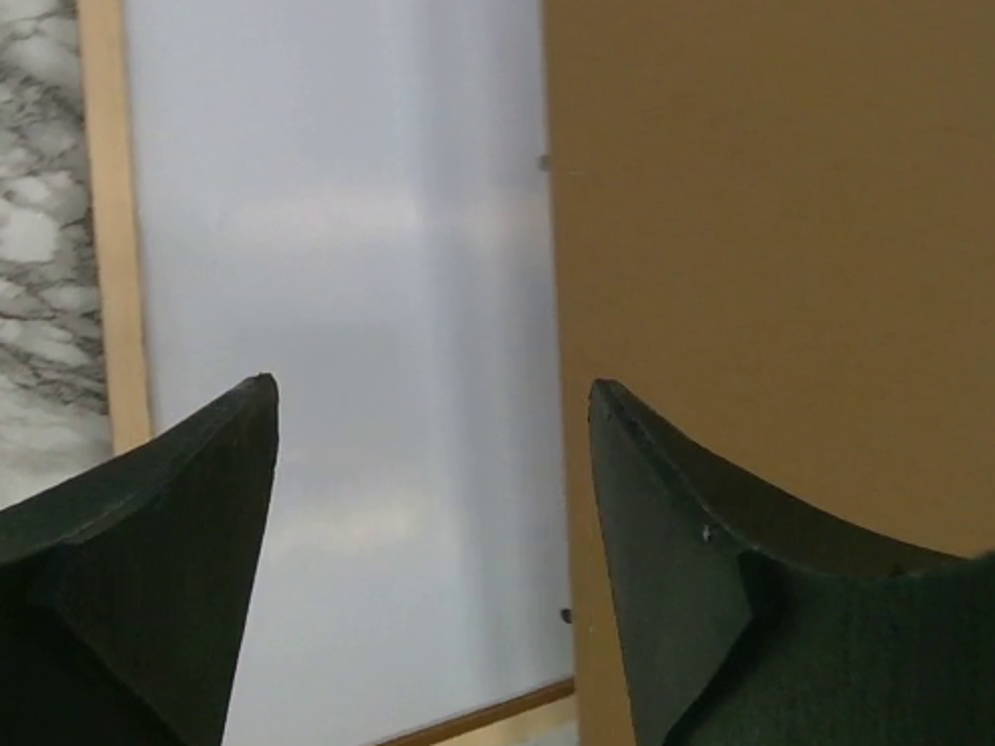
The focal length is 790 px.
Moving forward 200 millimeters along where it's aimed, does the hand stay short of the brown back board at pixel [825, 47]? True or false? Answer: false
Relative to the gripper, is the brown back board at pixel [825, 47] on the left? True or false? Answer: false
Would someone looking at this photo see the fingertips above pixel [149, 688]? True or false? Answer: true
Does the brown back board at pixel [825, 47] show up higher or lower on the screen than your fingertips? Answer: higher
